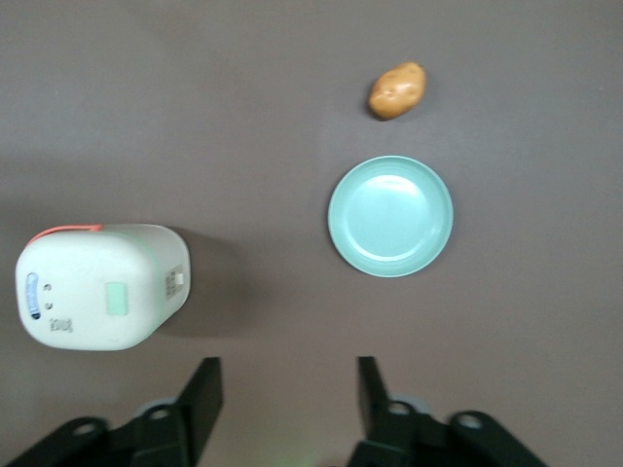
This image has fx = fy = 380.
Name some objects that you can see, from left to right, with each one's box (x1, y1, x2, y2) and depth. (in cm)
1. white plastic appliance: [16, 224, 191, 350]; 48.1 cm
2. turquoise plate: [328, 156, 453, 277]; 62.2 cm
3. brown potato: [369, 62, 426, 120]; 55.4 cm

